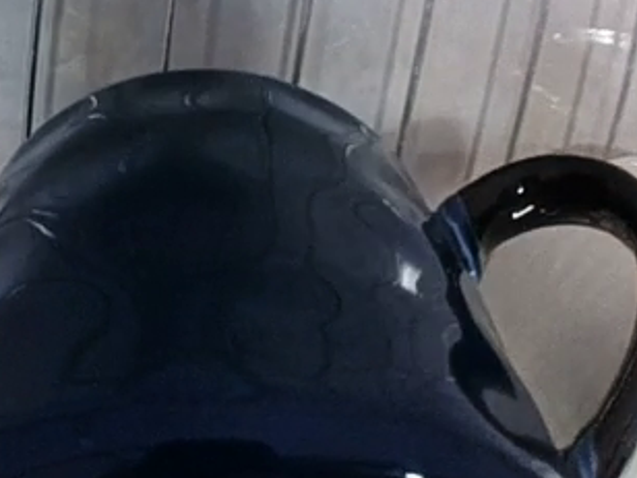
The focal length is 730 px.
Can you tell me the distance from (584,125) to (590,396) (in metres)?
0.11

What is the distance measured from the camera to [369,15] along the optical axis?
7.40 inches

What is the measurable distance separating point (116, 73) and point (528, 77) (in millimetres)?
116

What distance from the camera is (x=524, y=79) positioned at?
8.01 inches

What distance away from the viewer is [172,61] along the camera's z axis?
0.18 m

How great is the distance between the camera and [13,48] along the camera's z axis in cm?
17.3

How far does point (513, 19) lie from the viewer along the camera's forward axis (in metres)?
0.20

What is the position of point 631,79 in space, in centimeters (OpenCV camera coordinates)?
(9.9, -4.6, 21.1)

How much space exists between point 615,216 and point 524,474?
72 mm

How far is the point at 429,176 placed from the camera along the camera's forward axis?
0.21 metres

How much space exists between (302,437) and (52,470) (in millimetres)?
21

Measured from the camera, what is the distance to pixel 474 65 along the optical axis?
7.84 inches

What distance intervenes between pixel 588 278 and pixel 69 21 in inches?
5.47

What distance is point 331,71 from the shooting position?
192 mm

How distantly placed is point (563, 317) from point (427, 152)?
0.07m

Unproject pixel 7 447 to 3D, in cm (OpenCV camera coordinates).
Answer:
(-2.6, 1.8, 5.7)

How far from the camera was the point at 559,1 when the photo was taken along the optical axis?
19.6 centimetres

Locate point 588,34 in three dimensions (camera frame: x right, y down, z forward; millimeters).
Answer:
(82, -58, 202)
